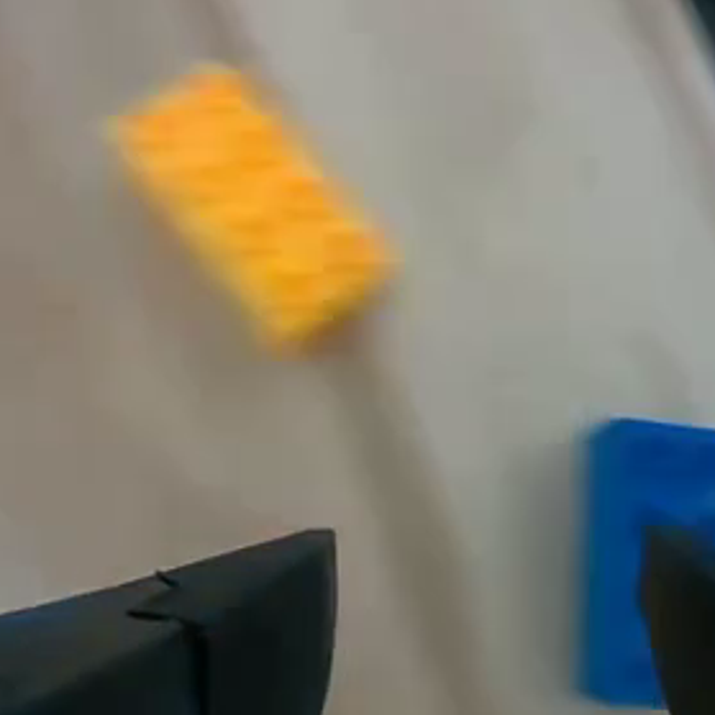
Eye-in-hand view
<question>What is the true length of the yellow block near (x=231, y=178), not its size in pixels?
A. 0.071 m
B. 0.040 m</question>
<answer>A</answer>
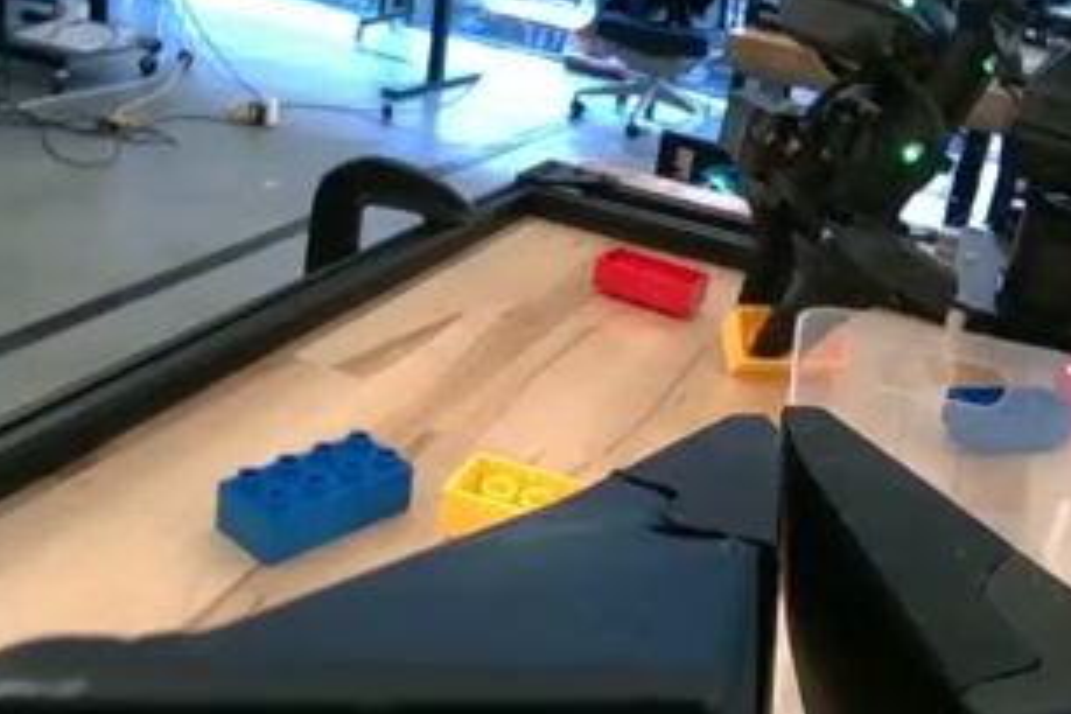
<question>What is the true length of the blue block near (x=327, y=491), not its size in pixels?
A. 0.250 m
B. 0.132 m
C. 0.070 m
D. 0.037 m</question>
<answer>C</answer>
